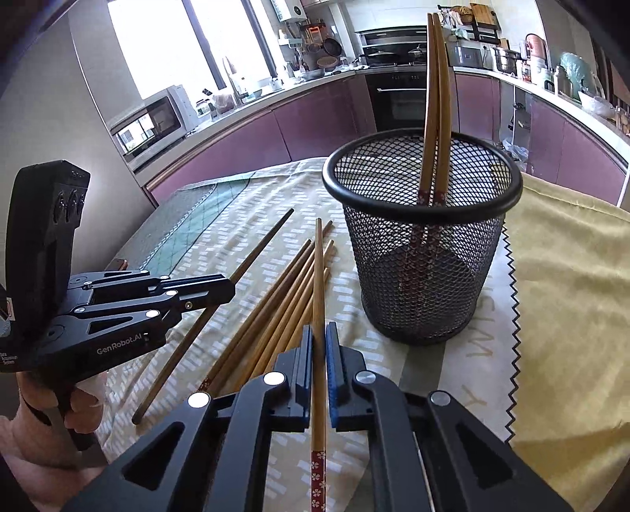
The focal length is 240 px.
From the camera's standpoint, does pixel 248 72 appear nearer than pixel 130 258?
No

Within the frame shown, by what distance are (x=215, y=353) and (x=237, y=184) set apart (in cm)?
29.8

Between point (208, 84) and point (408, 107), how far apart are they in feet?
5.641

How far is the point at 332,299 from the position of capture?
6.78 inches

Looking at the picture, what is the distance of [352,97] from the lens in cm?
177.5

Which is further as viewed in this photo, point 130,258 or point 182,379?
point 130,258

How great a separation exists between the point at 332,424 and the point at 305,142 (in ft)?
4.764

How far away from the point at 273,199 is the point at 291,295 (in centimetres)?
16.5

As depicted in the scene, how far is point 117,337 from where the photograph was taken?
0.082m

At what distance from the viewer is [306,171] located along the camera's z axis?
310 mm

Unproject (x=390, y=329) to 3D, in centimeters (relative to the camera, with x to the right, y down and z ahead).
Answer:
(4.4, 3.4, 13.7)

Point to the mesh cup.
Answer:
(421,252)

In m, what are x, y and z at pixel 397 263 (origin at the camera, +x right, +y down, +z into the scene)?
(0.032, -0.004, 0.092)

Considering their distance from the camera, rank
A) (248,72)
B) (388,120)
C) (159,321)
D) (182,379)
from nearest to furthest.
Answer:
1. (159,321)
2. (182,379)
3. (248,72)
4. (388,120)

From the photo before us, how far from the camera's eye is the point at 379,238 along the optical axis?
8.8 centimetres

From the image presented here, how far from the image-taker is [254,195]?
1.044 ft

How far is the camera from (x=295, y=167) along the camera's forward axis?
1.090 feet

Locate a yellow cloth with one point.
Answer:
(571, 295)

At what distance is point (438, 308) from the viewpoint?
105 mm
